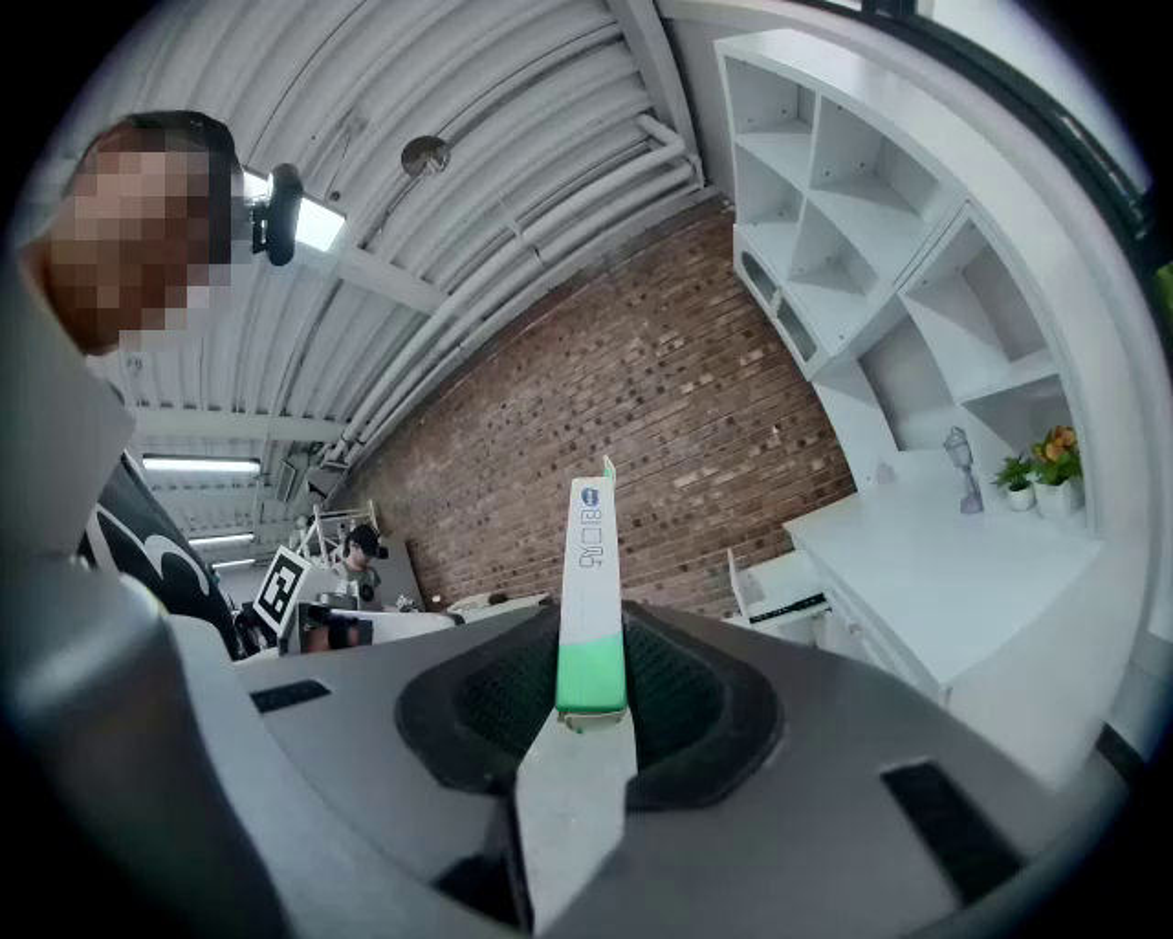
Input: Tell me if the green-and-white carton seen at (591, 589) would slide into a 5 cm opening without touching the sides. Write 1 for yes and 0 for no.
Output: 1
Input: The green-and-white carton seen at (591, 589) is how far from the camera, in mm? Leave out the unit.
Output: 107
